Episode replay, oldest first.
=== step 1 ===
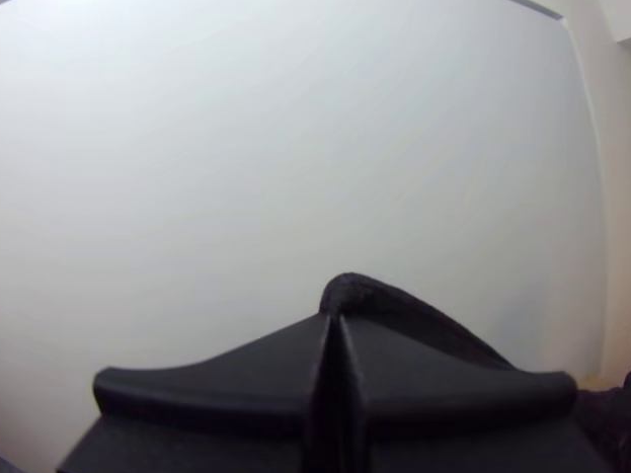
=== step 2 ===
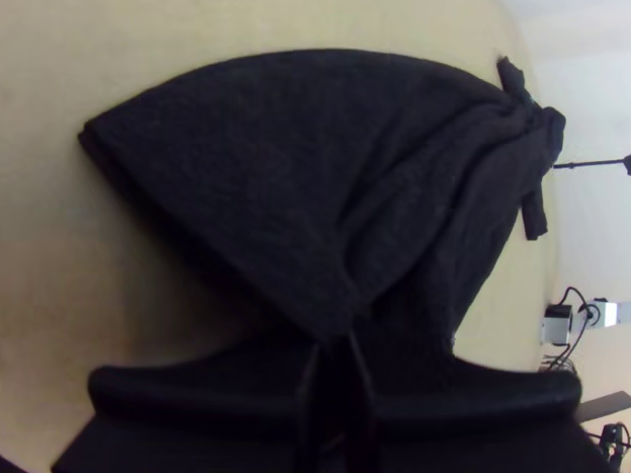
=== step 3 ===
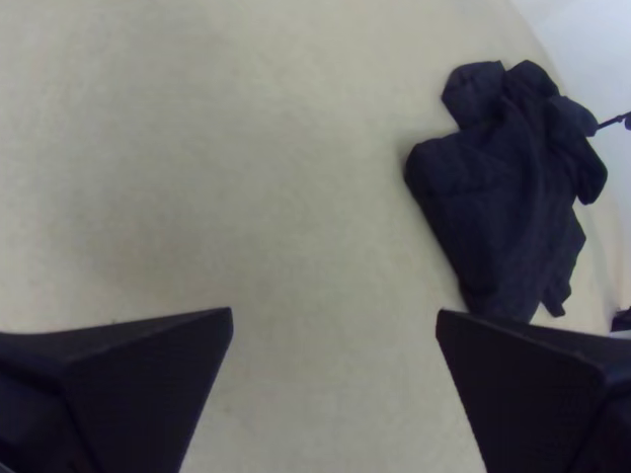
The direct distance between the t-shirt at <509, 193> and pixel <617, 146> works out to 1421mm.
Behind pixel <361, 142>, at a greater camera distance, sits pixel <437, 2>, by 112mm.
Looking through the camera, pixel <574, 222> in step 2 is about 1448mm away.
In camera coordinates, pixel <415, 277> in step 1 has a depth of 664mm.
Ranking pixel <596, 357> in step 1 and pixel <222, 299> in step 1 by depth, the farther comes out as pixel <596, 357> in step 1.
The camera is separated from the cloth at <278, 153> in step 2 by 115mm.
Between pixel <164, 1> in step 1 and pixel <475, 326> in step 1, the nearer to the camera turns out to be pixel <164, 1> in step 1.
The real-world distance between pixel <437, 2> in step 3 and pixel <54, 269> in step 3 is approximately 461mm.
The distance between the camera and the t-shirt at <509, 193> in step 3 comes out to 252mm.
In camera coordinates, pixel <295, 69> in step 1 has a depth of 588mm.
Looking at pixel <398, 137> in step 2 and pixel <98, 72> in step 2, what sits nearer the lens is pixel <98, 72> in step 2.
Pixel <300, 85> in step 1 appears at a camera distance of 592mm.
